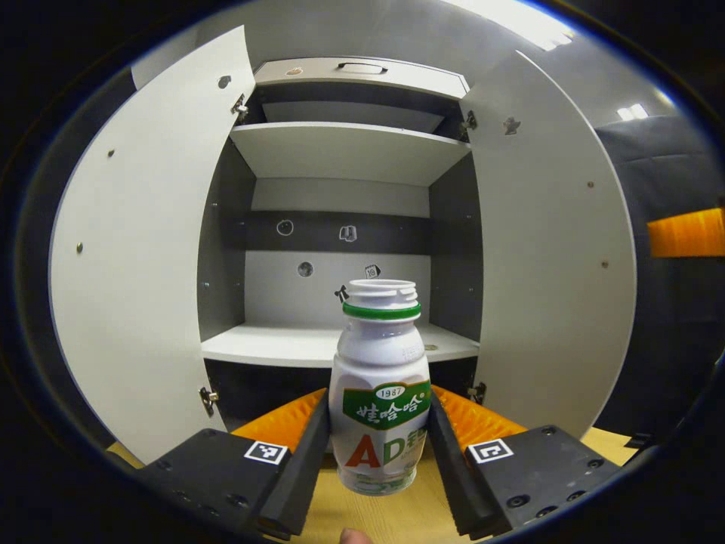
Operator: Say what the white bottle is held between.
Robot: The two gripper jaws
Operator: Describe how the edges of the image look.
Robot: Dark, with curved fisheye distortion
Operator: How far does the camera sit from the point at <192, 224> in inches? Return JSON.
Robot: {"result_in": 11.1}
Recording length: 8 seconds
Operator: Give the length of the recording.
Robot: The recording is 8 seconds long.
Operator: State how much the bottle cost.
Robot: Can't tell from the photo
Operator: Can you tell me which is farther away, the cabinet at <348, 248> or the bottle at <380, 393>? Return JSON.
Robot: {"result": "cabinet"}
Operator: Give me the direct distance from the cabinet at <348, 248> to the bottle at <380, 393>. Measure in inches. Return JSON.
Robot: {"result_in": 20.0}
